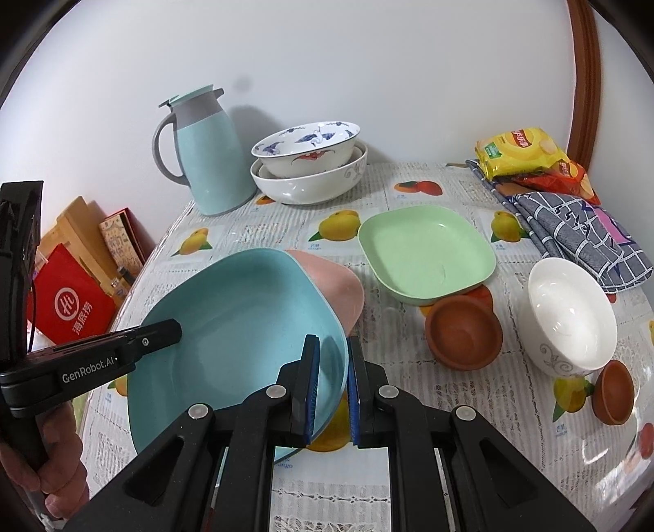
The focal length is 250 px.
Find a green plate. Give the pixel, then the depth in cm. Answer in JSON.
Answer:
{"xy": [429, 254], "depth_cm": 28.5}

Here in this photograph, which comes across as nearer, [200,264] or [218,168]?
[200,264]

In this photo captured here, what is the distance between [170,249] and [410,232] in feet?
1.292

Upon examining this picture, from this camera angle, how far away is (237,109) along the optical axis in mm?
405

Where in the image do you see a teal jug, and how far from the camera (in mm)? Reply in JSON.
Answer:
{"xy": [209, 160], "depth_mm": 357}

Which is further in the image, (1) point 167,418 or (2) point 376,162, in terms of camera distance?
(2) point 376,162

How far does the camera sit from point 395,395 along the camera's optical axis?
0.238ft

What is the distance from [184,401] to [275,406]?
10.8 cm

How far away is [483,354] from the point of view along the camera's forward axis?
17.7cm

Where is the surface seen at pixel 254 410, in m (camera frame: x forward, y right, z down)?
(0.065, -0.023, 0.039)

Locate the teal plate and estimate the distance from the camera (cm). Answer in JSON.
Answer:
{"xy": [241, 335], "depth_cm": 14.8}

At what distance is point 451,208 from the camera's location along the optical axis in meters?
0.341

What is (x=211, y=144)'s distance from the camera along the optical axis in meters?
0.343

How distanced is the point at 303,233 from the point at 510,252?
28.3cm

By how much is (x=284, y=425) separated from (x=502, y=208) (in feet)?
1.394

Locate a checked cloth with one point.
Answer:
(580, 237)

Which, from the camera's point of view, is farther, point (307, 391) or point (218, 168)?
point (218, 168)

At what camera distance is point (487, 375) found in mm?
183

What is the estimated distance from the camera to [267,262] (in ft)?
0.519

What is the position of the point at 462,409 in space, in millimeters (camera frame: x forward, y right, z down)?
(62, 40, 40)

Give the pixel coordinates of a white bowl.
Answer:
(572, 320)

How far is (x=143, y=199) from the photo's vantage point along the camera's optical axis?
54.8cm

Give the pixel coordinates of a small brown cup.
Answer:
(613, 392)
